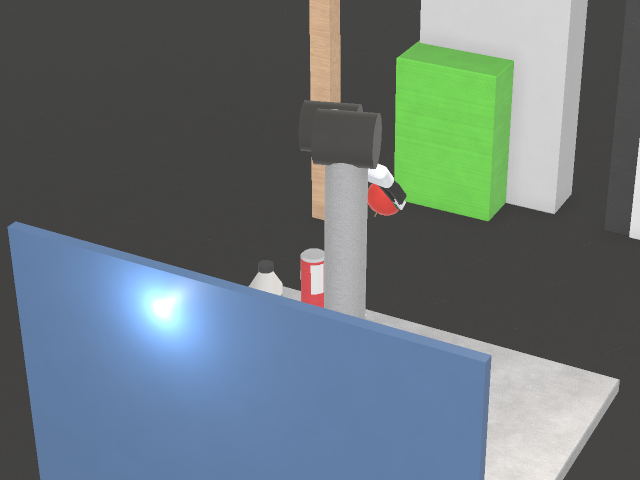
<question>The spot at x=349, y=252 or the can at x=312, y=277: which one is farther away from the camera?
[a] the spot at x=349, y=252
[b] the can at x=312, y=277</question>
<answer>[b]</answer>
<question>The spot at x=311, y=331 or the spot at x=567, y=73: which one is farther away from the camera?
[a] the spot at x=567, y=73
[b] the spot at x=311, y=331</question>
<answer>[a]</answer>
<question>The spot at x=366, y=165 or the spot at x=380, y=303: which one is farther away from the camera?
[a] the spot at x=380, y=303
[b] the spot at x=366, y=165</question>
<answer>[a]</answer>
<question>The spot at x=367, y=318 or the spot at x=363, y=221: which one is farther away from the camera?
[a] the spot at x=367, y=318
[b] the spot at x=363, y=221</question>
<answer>[a]</answer>
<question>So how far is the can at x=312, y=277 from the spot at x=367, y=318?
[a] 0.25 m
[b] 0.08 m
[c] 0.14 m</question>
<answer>[c]</answer>
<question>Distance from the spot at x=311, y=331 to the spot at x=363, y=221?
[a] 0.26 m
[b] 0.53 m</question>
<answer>[a]</answer>
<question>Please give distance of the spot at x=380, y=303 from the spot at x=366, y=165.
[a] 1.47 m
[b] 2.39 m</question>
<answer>[b]</answer>
